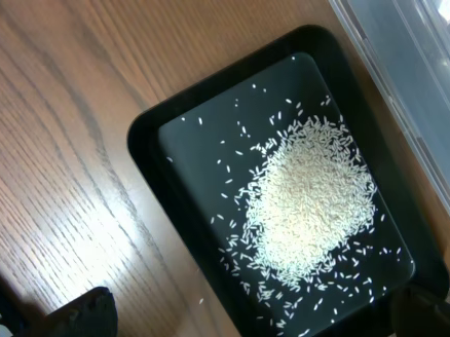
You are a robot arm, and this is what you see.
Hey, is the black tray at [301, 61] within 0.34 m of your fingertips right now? Yes
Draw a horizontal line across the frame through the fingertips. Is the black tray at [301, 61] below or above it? Above
